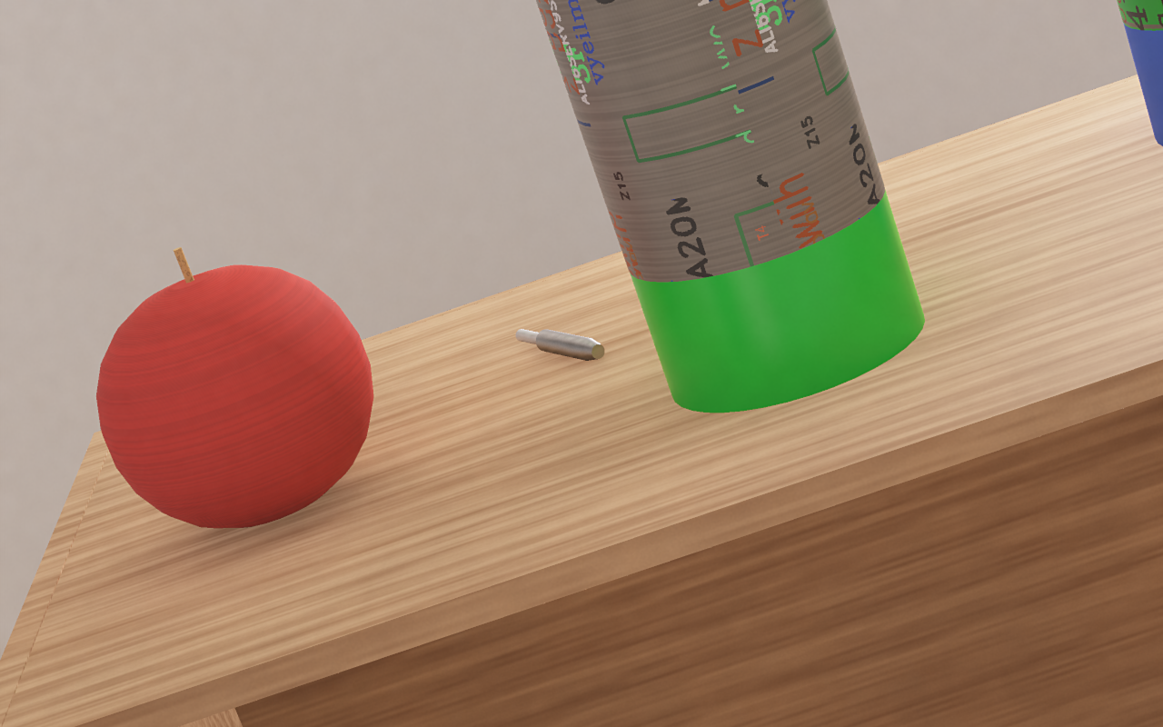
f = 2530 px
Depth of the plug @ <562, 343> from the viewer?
Somewhere near 79.7 cm.
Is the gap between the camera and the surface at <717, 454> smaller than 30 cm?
No.
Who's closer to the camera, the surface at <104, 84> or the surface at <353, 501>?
The surface at <353, 501> sits closer.
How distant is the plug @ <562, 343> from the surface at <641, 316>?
Somewhere around 3.3 cm.
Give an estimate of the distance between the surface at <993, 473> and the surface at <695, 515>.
My estimate is 31.7 cm.
